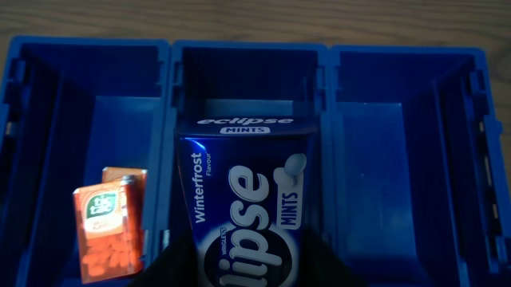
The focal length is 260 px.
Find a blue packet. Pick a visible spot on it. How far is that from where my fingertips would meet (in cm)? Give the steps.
Where the fingertips would meet: at (254, 226), depth ≈ 9.9 cm
Blue packet: at (243, 155), depth ≈ 6.5 cm
Forward = object depth - fingertip depth = 6.5 - 9.9 = -3.4 cm
Right of the fingertips ≈ -0.3 cm
Down from the fingertips ≈ -2.8 cm
Straight-line distance = √(forward² + right² + down²) = √((-3.4)² + (-0.3)² + (-2.8)²) = 4.4 cm
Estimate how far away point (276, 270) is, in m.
0.070
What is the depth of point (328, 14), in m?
0.271
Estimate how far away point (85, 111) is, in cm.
21.7
